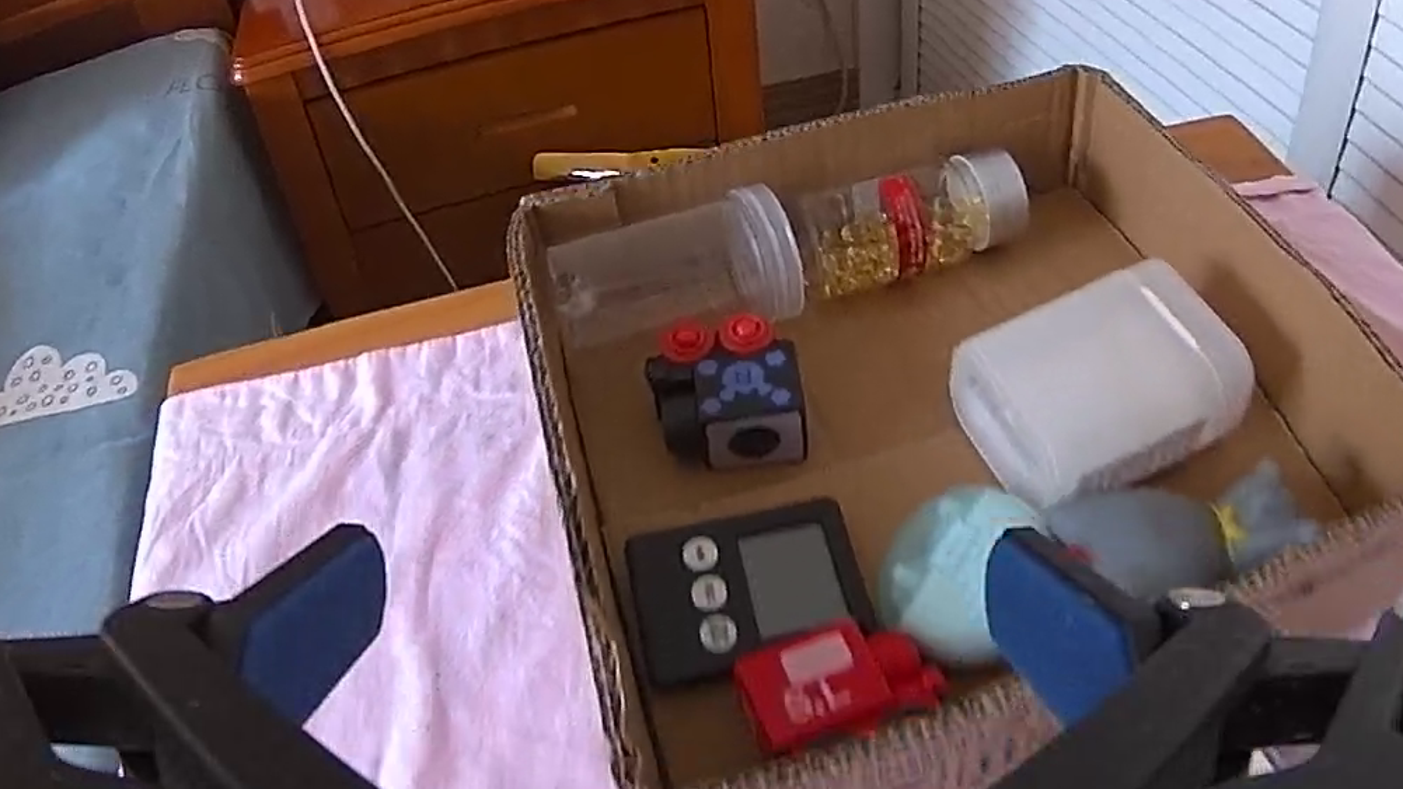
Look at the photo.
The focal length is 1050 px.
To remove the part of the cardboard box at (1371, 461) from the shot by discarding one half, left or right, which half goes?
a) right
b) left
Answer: a
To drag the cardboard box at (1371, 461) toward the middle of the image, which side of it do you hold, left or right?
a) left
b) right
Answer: a
